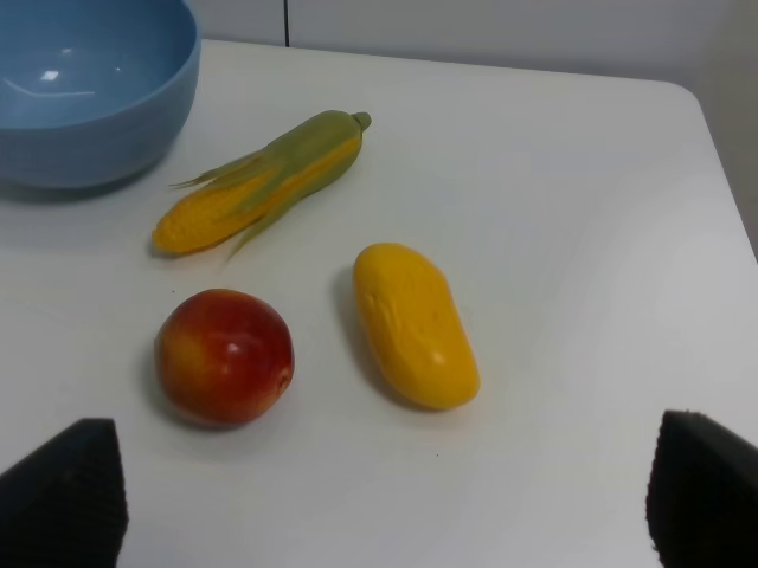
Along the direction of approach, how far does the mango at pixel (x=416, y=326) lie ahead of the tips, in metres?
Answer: 0.283 metres
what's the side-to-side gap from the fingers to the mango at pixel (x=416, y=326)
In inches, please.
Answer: 0.8 inches to the right
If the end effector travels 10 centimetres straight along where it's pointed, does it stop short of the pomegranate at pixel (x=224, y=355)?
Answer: yes
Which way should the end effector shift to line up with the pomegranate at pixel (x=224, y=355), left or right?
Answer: left
